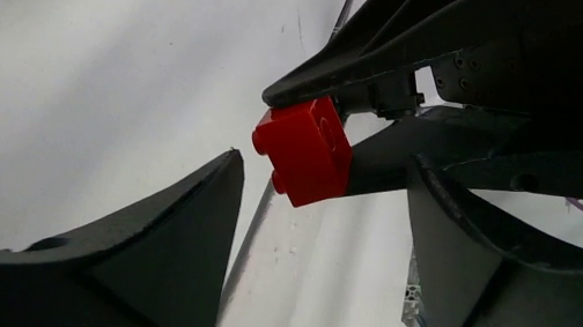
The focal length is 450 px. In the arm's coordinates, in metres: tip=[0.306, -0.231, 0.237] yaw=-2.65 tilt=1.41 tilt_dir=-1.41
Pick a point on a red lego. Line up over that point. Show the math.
Red lego: pixel (305, 150)
Where the gripper would land: (322, 160)
Offset right in the image ≈ -0.006 m
Offset up in the image ≈ 0.002 m
Image right, in the arm's axes = (cos(yaw), sin(yaw)) = (cos(-2.65), sin(-2.65)) = (-0.882, -0.472)
Image up, in the arm's axes = (-sin(yaw), cos(yaw)) = (0.472, -0.882)
Move = offset right * image right + offset up * image up = -0.006 * (-0.882, -0.472) + 0.002 * (0.472, -0.882) = (0.006, 0.001) m
New position = tip + move = (0.306, -0.231) + (0.006, 0.001) = (0.312, -0.230) m
Distance to move = sqrt(0.006^2 + 0.001^2) = 0.006 m
Already lined up (within 0.02 m)? 0.006 < 0.02, so yes
